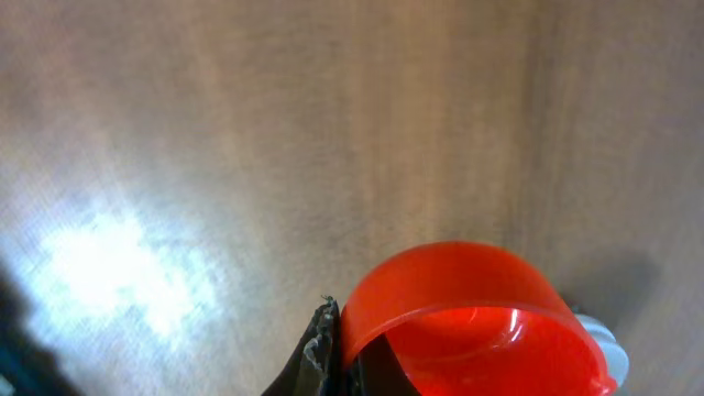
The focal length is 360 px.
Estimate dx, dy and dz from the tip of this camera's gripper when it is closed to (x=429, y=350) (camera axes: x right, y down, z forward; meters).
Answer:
(0.024, 0.011, 0.010)

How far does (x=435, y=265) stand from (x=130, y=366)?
0.833ft

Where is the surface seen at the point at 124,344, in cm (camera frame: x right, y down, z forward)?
(-14.9, 9.5, 23.0)

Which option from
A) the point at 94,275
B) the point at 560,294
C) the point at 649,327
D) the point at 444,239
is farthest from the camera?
the point at 649,327

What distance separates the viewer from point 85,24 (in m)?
0.14

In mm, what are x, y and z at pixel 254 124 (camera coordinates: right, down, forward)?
(-49, -37, 180)

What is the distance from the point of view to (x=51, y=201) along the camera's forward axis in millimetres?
177

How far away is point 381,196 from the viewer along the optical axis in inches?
8.55

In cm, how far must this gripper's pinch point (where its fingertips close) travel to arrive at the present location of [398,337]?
1.6

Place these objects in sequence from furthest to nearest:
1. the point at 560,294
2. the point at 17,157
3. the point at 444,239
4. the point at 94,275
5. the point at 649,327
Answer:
the point at 649,327, the point at 560,294, the point at 444,239, the point at 94,275, the point at 17,157

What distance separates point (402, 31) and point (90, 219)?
0.19 m

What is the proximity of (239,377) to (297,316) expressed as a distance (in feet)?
0.24

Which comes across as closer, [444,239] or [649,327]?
[444,239]

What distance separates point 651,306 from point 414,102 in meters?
0.34

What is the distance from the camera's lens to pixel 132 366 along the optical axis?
0.24 meters

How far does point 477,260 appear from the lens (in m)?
0.08

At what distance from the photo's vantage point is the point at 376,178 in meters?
0.21

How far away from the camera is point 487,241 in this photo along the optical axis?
0.838ft

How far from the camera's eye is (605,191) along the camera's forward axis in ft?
0.84

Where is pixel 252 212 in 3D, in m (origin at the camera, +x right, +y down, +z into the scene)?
(-0.057, 0.008, 0.204)

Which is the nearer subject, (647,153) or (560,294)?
(647,153)

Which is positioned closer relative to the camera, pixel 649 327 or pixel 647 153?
pixel 647 153

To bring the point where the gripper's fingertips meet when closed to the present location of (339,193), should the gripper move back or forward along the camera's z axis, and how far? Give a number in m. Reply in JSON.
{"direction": "forward", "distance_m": 0.114}

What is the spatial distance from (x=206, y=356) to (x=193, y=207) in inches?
4.82

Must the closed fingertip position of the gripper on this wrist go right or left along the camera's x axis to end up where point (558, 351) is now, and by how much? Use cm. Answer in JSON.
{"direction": "right", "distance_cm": 5.5}

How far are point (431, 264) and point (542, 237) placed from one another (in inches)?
8.74

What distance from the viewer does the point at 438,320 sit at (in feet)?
0.33
